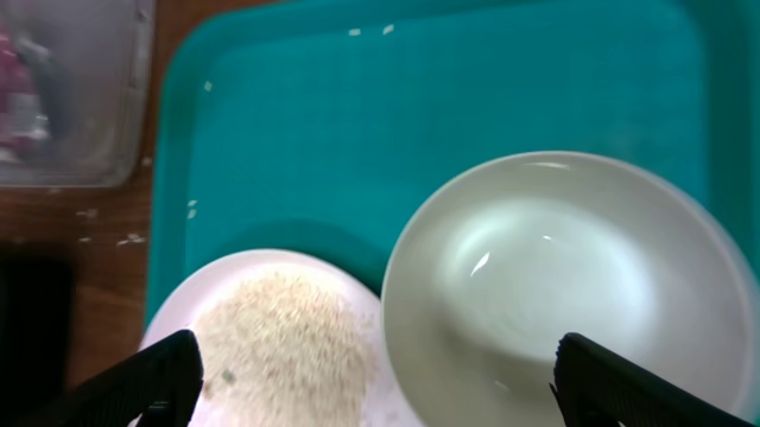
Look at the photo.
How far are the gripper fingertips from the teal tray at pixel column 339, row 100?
Looks like 0.158 m.
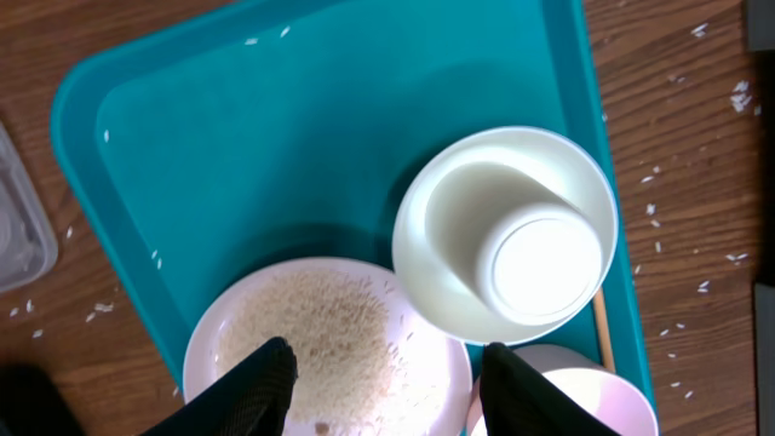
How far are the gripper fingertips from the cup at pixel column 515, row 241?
Looks like 0.091 m.
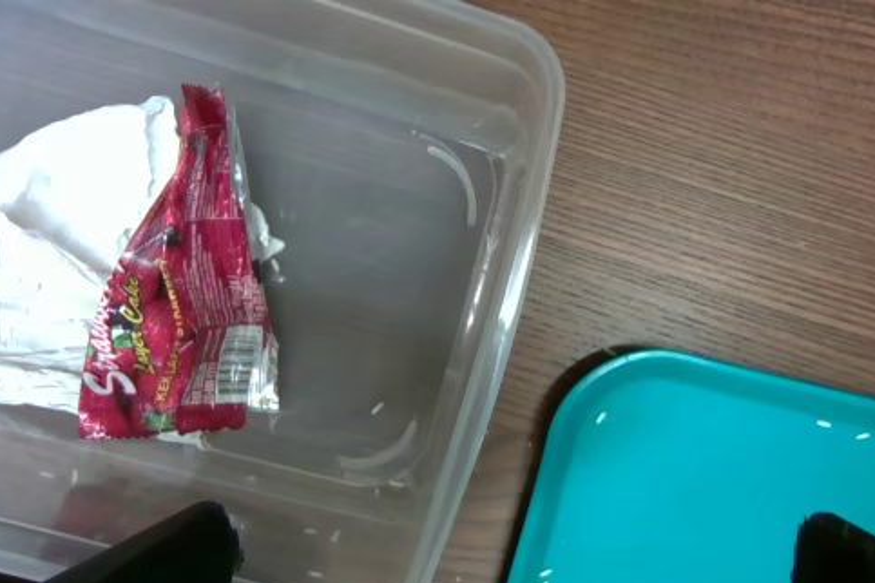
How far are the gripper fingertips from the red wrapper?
Looks like 0.182 m.
